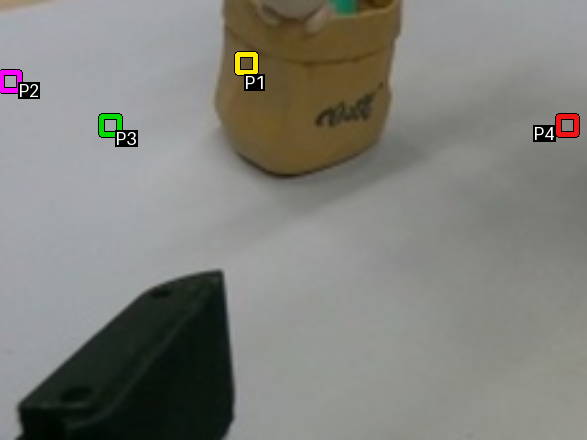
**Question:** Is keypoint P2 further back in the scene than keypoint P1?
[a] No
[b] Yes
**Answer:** [b] Yes

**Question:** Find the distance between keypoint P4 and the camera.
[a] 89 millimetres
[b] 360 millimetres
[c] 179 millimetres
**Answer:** [b] 360 millimetres

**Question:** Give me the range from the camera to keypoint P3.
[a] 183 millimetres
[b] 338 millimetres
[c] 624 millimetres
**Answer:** [b] 338 millimetres

